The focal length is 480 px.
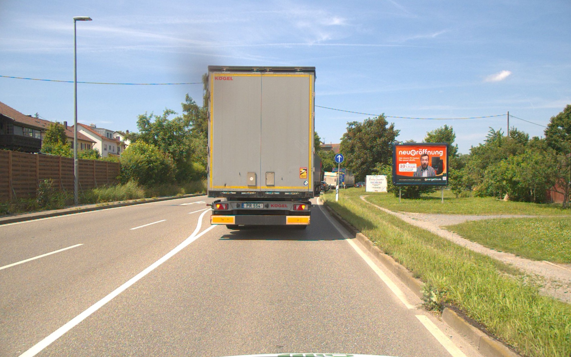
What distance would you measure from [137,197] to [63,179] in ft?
22.1

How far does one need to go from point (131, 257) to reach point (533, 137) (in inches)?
3290

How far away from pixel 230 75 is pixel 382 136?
46467mm

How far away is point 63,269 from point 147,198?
20710mm

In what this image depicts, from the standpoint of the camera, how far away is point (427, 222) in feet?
66.7

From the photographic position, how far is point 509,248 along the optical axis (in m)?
13.2

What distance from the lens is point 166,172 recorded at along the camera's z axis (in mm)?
34341

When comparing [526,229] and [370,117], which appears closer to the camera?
[526,229]

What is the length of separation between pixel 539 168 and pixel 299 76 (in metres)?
28.1

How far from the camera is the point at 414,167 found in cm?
3355

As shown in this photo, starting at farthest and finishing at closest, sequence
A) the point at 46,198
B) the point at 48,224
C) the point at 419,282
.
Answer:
the point at 46,198 → the point at 48,224 → the point at 419,282

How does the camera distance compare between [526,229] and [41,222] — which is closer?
[41,222]

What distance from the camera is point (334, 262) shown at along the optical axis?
8.55m

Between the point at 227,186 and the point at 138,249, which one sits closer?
the point at 138,249

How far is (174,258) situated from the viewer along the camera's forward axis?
29.4ft

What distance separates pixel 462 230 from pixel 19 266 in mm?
14133

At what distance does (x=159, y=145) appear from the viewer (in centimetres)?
3757

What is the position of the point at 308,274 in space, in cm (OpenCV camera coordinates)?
(29, 148, 756)

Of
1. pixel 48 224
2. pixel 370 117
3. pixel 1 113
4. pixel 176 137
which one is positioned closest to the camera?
pixel 48 224

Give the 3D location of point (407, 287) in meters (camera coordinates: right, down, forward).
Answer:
(1.66, 1.51, 6.82)

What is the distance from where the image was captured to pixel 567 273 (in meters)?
10.0

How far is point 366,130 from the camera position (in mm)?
57412

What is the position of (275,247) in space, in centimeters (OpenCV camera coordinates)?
(-32, 149, 1042)
